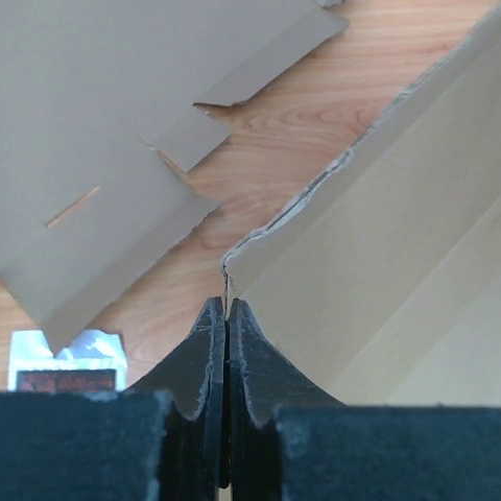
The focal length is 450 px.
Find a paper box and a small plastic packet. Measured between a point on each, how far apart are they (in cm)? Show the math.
Paper box: pixel (436, 294), depth ≈ 40.0 cm
Small plastic packet: pixel (89, 365), depth ≈ 37.9 cm
Gap in the image plane ≈ 30.8 cm
Depth gap = 40.0 − 37.9 = 2.1 cm
Total distance = √(gap in the image plane² + depth gap²) = √(30.8² + 2.1²) = 30.9 cm
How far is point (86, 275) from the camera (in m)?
0.394
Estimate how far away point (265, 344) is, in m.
0.103
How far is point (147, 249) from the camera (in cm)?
40.4
